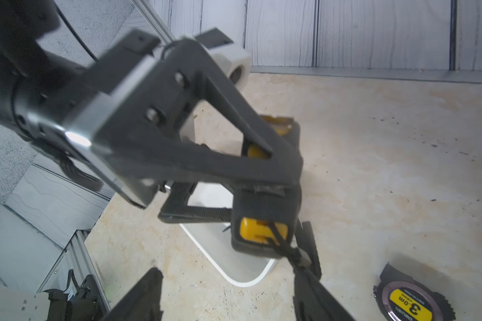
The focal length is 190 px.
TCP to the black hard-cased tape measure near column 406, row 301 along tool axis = 6.6 cm
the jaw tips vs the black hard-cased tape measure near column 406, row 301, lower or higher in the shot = higher
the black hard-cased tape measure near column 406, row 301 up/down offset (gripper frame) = down by 13.9 cm
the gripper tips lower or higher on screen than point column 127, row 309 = higher
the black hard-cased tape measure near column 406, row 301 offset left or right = right by 20.3 cm
